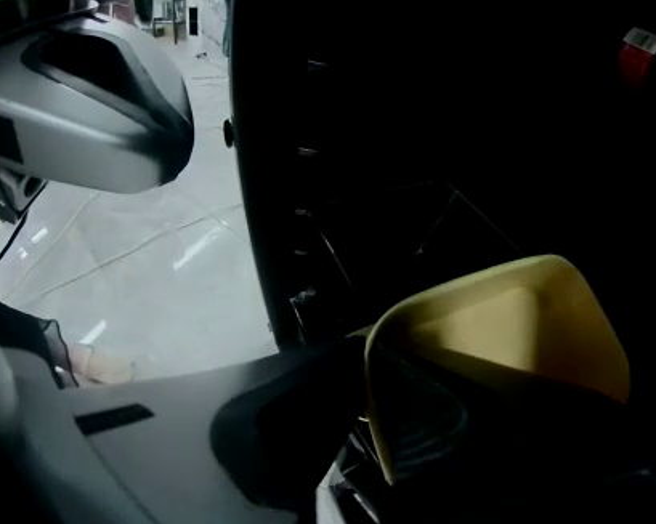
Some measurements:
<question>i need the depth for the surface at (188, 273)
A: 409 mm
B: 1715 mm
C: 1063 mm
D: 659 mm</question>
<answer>D</answer>
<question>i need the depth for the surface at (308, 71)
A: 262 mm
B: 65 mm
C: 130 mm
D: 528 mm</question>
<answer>C</answer>
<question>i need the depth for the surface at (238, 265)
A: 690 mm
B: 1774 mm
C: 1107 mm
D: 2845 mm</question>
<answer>A</answer>
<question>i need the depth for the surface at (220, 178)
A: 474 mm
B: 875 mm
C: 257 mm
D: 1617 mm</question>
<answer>B</answer>
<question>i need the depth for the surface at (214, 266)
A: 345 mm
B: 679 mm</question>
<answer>B</answer>
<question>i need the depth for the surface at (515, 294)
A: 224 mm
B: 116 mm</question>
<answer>B</answer>
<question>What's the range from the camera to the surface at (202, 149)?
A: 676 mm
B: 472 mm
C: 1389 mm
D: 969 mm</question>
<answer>D</answer>
